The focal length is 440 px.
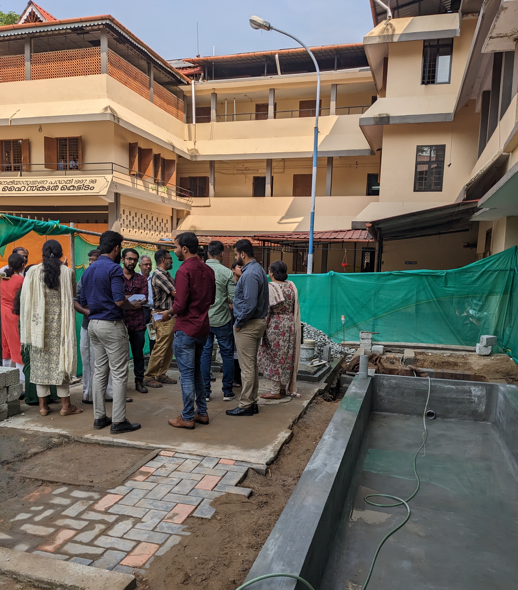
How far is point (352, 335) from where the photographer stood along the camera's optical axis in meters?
10.3

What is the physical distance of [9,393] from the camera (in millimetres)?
4594

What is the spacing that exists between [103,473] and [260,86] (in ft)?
66.9

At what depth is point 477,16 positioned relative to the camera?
13.7 meters

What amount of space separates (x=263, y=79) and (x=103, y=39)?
24.1 feet

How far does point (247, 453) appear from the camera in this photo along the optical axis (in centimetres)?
394

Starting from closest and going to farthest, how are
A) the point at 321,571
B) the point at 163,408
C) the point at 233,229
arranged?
the point at 321,571 < the point at 163,408 < the point at 233,229

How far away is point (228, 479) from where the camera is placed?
3.46 m

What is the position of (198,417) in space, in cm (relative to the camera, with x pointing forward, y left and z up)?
(463, 63, -128)

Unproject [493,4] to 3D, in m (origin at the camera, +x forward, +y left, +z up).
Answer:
(7.86, -4.16, 5.15)

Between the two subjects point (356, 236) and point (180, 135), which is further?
point (180, 135)

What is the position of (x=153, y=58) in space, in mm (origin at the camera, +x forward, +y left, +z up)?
(17922, 4259, 9575)

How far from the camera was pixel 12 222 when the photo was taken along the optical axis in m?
5.02

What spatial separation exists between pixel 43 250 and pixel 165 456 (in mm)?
2410

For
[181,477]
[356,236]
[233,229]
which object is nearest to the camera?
[181,477]

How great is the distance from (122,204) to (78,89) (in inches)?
170

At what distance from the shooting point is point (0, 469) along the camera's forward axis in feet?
11.7

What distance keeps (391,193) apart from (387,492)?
14.0 metres

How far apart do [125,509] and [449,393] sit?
4055mm

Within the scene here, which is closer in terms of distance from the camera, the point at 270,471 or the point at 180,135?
the point at 270,471

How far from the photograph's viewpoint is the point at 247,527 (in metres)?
2.90

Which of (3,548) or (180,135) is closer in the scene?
(3,548)

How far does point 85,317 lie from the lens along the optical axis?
5.23 metres
